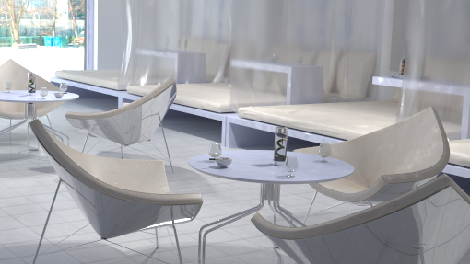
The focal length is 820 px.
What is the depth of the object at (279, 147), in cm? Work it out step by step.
Edge pixels: (280, 125), (279, 164)
True span ≈ 19.1 cm
Apparent span = √((280 - 279)² + (164 - 125)²) = 39 px
Distance = focal length × true span / apparent span = 820 × 19.1 / 39 = 401.6 cm
